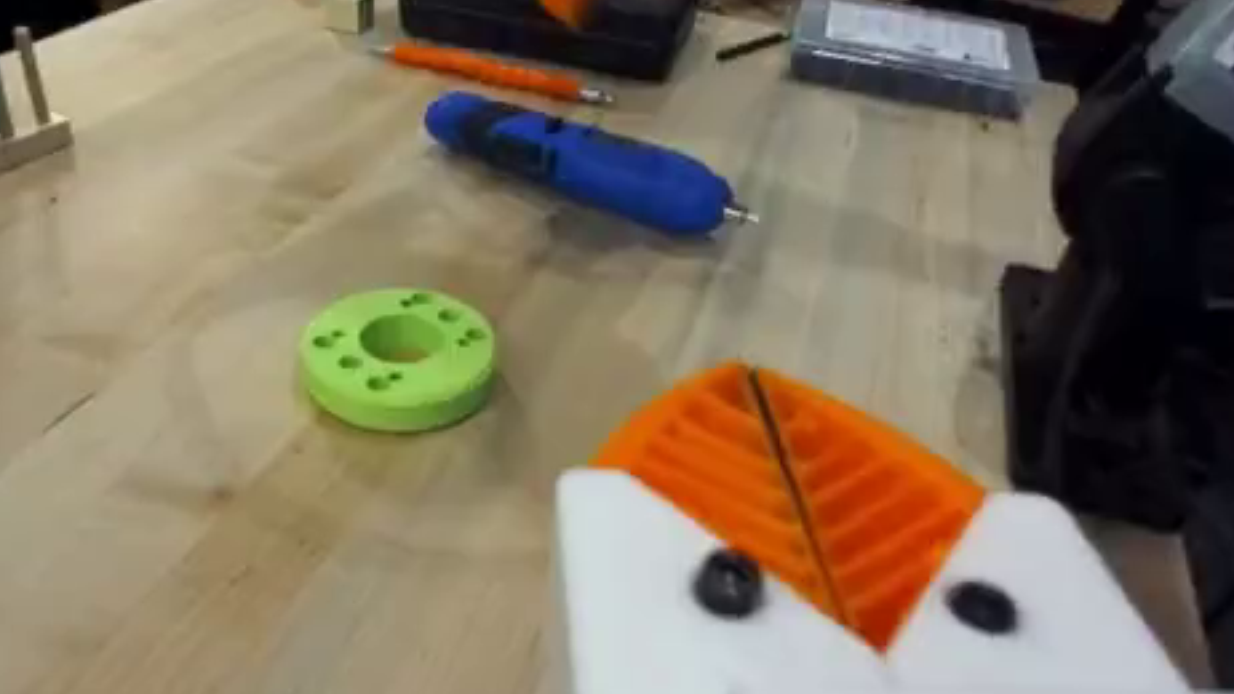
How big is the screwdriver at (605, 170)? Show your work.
Real size ≈ 22.2 cm
Opposite edges: (427, 111), (757, 221)
Size in pixels = √((757 − 427)² + (221 − 111)²) = 348 px
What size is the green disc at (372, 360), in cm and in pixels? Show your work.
Real size ≈ 8.5 cm
Opposite edges: (300, 360), (495, 360)
Size in pixels = 495 − 300 = 195 px
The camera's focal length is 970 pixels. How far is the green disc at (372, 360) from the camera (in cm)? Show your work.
Distance from the camera = focal length × real size / size in pixels = 970 × 8.5 / 195 = 42.3 cm
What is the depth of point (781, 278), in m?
0.551
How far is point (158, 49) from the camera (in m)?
0.753
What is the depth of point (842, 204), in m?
0.637
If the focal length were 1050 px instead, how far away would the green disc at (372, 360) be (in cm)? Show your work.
Distance from the camera = focal length × real size / size in pixels = 1050 × 8.5 / 195 = 45.8 cm
